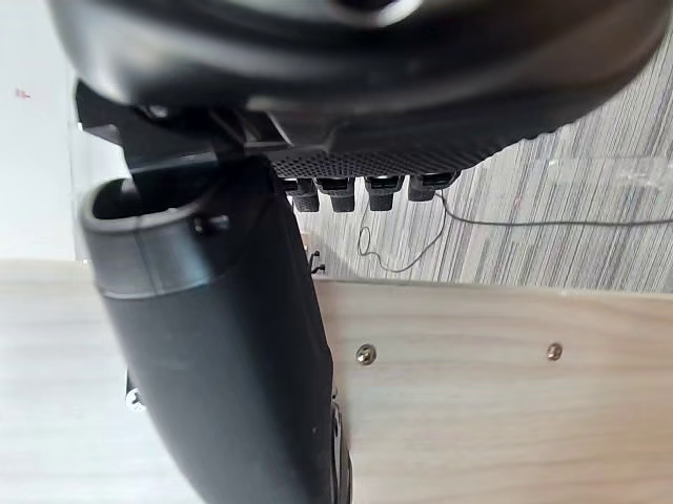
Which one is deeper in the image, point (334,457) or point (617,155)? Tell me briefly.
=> It's point (617,155).
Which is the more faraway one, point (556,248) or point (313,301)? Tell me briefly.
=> I'd go with point (556,248).
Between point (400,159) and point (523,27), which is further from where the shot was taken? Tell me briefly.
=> My answer is point (400,159).
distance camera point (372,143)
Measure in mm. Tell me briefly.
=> 57 mm from the camera.
